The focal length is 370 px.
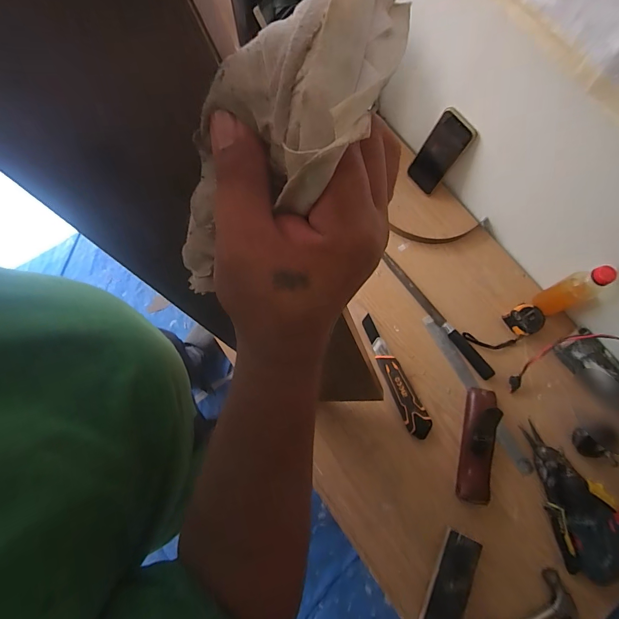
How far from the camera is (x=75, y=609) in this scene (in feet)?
0.620

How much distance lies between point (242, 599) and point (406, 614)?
48.3 centimetres

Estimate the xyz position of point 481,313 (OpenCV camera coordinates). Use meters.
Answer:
(0.350, 0.008, 0.761)

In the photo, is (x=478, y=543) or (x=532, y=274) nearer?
(x=478, y=543)

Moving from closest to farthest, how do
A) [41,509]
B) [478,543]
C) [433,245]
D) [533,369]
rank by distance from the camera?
[41,509] → [478,543] → [533,369] → [433,245]

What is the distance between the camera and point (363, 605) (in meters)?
1.121

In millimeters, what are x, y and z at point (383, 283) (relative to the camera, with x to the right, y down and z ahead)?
(152, -53, 767)

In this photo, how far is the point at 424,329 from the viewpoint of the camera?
0.745 meters

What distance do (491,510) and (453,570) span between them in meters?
0.116

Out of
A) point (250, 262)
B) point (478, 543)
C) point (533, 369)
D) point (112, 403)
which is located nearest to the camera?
point (250, 262)

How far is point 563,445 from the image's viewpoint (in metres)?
0.679

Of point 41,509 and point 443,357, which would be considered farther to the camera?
point 443,357

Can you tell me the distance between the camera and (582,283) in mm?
643

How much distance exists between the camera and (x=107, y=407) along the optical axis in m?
0.272

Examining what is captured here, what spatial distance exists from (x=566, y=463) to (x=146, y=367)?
703 mm

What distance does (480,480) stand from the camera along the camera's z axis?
636mm

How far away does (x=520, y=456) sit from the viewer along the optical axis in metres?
0.680

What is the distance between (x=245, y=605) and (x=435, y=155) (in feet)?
2.607

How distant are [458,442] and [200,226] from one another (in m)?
0.639

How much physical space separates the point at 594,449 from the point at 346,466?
1.403 ft

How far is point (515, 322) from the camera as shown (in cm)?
72.9

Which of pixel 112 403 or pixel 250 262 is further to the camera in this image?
pixel 112 403

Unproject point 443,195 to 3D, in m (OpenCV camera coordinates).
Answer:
(0.296, -0.252, 0.828)
